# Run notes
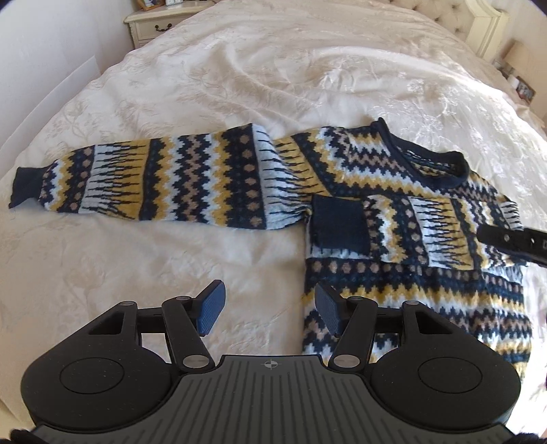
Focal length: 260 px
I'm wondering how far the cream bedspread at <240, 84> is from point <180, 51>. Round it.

approximately 9 inches

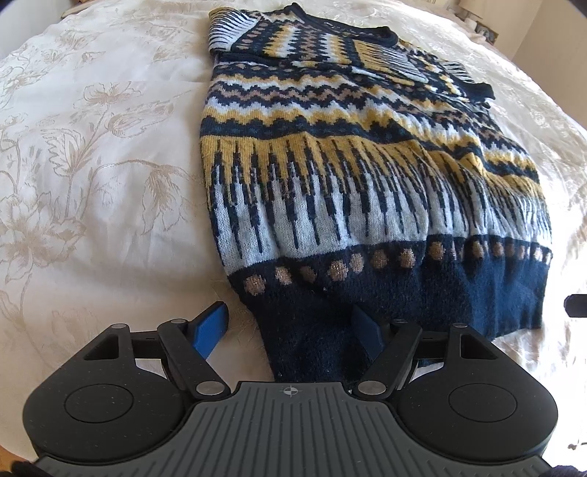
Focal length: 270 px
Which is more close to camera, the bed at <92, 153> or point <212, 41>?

the bed at <92, 153>

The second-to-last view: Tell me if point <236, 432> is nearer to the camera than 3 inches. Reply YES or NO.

YES

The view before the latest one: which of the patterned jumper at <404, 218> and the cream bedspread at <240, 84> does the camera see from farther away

the cream bedspread

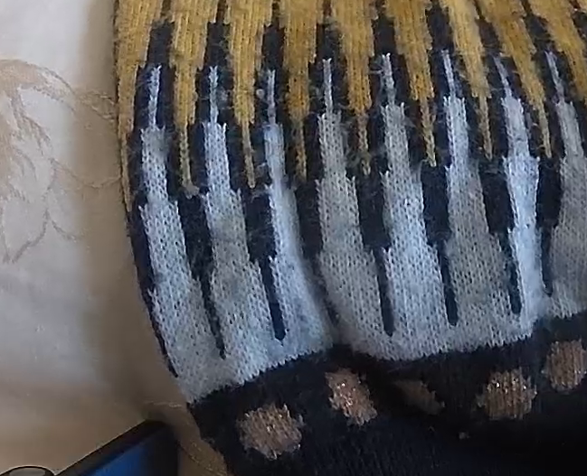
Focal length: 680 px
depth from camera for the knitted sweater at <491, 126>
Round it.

approximately 5 inches

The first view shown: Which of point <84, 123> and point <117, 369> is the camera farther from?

point <84, 123>

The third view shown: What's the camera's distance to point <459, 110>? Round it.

approximately 5 inches

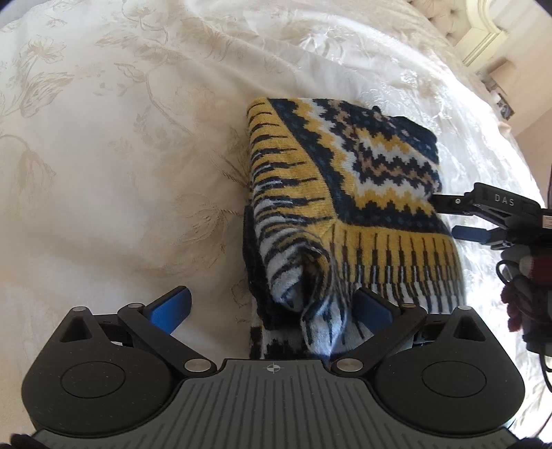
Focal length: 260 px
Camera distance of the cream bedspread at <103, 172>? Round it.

approximately 6 inches

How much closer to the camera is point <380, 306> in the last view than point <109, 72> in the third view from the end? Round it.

3 inches

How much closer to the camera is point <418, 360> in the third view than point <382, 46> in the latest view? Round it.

14 inches

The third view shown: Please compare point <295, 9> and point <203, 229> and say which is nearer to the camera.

point <203, 229>

